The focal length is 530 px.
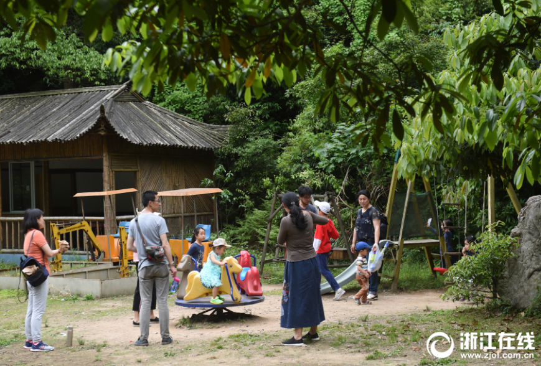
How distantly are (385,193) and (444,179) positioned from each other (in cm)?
249

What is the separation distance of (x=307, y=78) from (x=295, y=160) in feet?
8.11

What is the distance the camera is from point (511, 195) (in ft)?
24.2

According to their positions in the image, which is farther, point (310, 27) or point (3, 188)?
point (3, 188)

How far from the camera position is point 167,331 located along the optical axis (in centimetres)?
632

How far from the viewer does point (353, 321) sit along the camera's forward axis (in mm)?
7172

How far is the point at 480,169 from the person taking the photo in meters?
5.49

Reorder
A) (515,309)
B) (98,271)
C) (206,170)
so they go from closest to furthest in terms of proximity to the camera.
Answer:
(515,309) → (98,271) → (206,170)

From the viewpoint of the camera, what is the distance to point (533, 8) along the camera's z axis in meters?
5.09

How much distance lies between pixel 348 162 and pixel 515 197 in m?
5.91

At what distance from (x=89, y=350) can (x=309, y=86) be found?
940cm

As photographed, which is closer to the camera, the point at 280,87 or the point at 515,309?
the point at 515,309

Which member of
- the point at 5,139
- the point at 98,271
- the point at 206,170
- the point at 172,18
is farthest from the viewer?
the point at 206,170

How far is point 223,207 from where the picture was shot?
57.1ft

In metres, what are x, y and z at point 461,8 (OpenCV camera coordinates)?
(6.40, -5.87, 17.95)

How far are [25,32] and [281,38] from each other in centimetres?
140

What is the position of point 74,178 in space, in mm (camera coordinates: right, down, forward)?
(-6688, -138, 18219)

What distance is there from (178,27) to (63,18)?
1.84 ft

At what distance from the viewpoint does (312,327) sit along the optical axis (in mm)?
6051

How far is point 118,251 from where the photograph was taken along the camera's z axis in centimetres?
1199

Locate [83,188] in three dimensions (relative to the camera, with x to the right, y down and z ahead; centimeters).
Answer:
(-652, 21, 1859)

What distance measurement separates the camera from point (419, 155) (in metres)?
6.37
